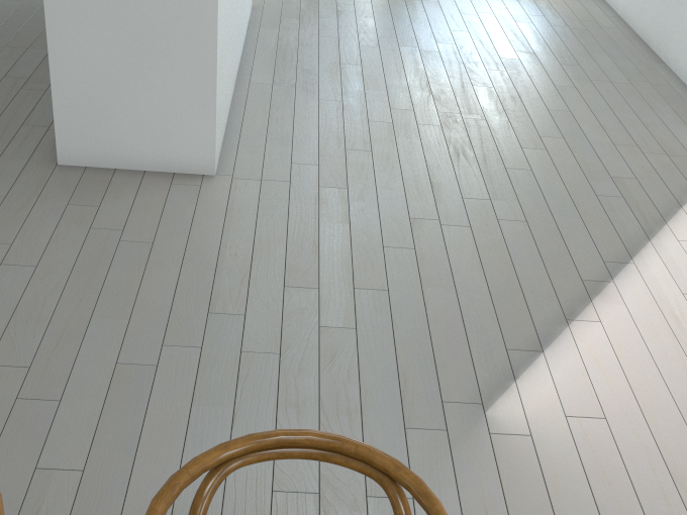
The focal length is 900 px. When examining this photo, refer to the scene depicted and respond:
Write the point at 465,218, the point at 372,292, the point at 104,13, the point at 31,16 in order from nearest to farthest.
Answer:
1. the point at 372,292
2. the point at 104,13
3. the point at 465,218
4. the point at 31,16

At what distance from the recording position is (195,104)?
3872mm

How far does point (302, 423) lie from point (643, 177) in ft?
8.32

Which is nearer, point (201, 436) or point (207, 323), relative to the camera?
point (201, 436)

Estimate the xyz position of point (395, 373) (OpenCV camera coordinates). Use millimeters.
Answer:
(172, 382, 2958)

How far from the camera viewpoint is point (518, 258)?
3671 mm

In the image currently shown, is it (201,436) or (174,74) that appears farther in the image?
(174,74)

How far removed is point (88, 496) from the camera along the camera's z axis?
2391 mm

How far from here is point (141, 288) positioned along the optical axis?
3.24m

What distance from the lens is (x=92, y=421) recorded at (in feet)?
8.64

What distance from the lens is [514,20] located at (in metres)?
6.59

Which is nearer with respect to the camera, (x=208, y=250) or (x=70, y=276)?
(x=70, y=276)

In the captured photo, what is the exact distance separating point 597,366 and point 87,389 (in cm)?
170

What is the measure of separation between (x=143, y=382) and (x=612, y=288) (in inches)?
73.2

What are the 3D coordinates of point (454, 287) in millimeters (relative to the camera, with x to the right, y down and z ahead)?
(424, 114, 3437)

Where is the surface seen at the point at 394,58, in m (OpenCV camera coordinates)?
(0.32, -1.26, 5.65)

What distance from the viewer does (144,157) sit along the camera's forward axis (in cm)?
400

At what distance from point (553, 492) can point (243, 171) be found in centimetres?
216

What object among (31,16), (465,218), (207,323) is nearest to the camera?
(207,323)

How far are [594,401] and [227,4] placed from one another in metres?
2.46

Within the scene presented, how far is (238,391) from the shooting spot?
9.21 feet

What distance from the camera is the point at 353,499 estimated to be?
2470 millimetres

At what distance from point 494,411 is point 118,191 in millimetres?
1925
